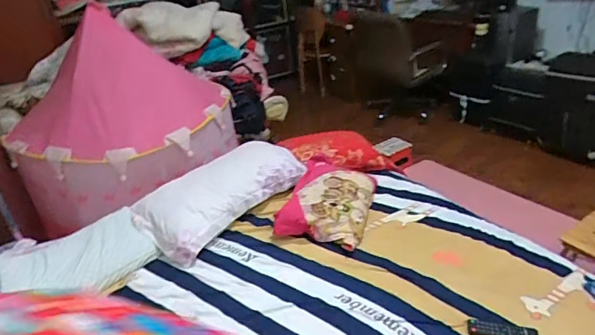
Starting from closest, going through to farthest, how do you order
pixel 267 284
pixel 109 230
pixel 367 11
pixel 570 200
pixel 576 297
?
1. pixel 576 297
2. pixel 267 284
3. pixel 109 230
4. pixel 570 200
5. pixel 367 11

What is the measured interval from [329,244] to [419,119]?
152.7 cm

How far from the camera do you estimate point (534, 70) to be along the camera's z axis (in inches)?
86.23

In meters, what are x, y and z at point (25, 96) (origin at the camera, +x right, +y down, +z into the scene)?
(-1.343, -0.349, 2.040)

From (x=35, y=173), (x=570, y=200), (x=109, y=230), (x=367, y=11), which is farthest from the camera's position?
(x=367, y=11)

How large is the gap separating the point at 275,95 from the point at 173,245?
134.0cm

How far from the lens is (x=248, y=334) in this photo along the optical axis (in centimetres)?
115.1

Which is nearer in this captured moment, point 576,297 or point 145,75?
point 576,297

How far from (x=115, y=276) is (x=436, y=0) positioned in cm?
216.1

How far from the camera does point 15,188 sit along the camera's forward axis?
1655mm

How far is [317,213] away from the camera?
1463 millimetres

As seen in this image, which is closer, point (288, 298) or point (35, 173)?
point (288, 298)

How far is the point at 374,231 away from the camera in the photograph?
58.22 inches

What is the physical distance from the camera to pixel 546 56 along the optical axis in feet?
7.091

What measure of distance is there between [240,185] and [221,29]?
1069 millimetres

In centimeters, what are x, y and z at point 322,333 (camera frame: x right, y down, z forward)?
(6.8, 45.1, 112.5)

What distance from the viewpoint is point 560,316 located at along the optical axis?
3.570 ft

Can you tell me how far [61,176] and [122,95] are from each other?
411 mm

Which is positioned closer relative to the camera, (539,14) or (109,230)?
(109,230)

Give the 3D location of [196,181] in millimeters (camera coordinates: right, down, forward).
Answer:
(-374, 51, 1531)

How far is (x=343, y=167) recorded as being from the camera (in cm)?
172.8

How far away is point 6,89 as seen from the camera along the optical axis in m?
2.034

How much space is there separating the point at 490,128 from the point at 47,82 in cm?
231.8
